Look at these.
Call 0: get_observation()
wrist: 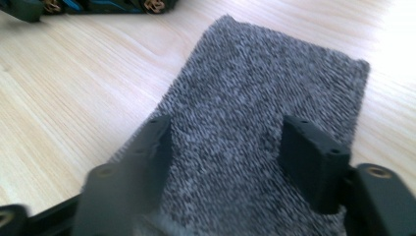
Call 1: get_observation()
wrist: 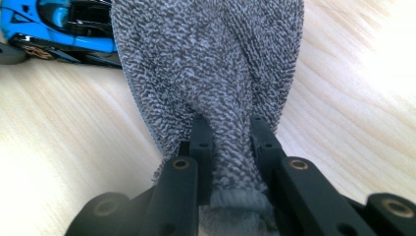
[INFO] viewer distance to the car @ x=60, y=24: 0.14 m
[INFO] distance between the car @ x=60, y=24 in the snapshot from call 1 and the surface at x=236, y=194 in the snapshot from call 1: 0.15 m
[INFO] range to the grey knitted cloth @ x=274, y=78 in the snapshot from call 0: 0.14 m
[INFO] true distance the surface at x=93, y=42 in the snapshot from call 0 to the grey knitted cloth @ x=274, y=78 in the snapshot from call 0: 0.14 m
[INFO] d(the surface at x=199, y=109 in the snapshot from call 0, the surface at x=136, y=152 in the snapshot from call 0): 0.06 m
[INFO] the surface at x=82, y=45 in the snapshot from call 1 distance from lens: 0.13 m
